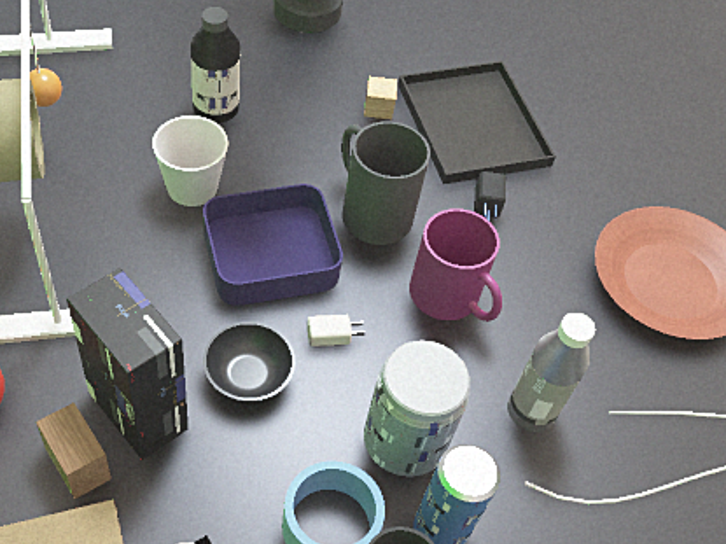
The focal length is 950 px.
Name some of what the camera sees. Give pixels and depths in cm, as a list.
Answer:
- box (130, 362): 78.4 cm
- can (457, 495): 79.3 cm

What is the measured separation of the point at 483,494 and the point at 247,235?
44.1 centimetres

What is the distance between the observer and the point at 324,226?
1.100 metres

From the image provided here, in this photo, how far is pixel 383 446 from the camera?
90.6cm

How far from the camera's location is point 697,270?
1137mm

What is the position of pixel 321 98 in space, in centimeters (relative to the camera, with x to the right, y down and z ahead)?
(-5.6, -22.4, 124.2)

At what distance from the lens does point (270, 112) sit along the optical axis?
1217mm

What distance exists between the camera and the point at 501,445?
3.197 feet

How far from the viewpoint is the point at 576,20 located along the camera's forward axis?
1.393m

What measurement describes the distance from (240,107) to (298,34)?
16.4 cm

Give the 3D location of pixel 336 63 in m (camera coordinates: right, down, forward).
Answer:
(-0.036, -0.278, 1.285)

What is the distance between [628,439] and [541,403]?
0.394ft

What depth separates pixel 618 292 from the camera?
1088mm

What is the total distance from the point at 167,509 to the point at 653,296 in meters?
0.591

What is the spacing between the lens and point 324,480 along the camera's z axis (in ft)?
2.960
